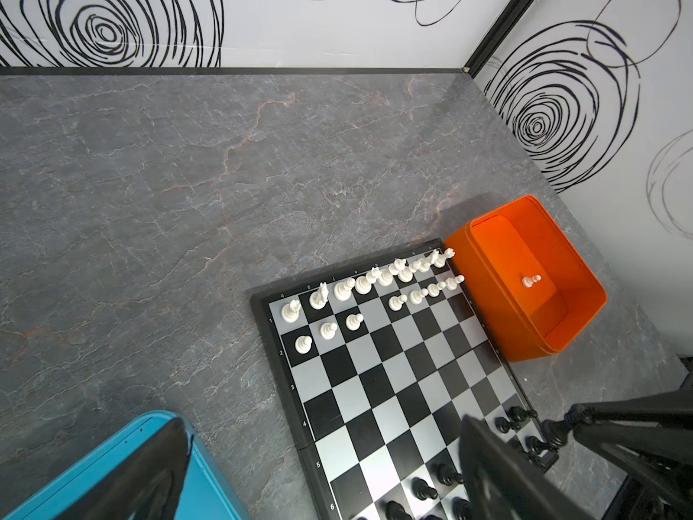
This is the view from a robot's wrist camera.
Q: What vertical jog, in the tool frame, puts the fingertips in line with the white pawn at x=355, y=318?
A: Down 98 mm
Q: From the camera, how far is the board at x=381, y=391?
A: 301 mm
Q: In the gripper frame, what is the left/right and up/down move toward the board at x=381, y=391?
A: Right 61 mm and down 156 mm
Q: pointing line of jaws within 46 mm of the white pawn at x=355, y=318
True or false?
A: False
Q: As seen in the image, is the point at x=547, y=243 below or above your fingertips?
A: Above
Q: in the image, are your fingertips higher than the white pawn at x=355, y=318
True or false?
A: False
